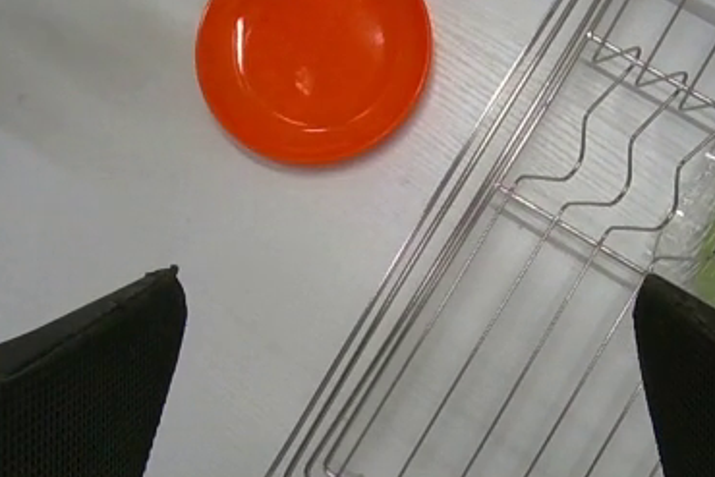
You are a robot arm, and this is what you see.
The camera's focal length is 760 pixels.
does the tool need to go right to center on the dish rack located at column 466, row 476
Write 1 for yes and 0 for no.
1
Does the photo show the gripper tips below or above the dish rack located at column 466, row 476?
above
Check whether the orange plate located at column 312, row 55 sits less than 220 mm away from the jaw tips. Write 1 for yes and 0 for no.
0
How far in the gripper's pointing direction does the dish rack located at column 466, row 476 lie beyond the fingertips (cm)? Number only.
7.8
